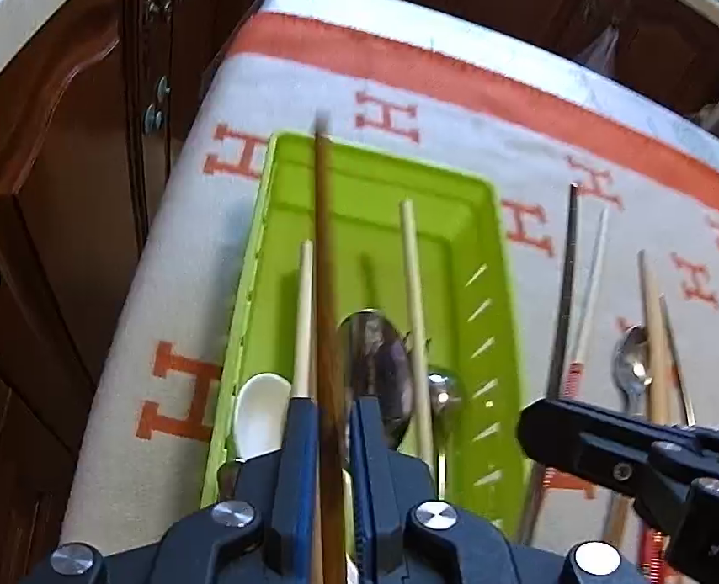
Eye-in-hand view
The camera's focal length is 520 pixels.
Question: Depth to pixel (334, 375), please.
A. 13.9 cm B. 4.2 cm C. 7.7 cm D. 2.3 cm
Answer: A

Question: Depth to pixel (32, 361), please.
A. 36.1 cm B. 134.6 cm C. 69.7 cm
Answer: A

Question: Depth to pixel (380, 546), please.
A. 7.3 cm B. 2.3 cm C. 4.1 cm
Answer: A

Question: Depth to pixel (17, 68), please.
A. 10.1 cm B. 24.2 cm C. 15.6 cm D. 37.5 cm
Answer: B

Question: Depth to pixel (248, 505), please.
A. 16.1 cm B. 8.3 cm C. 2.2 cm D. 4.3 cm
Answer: B

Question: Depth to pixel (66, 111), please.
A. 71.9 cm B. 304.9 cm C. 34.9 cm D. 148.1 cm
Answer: C

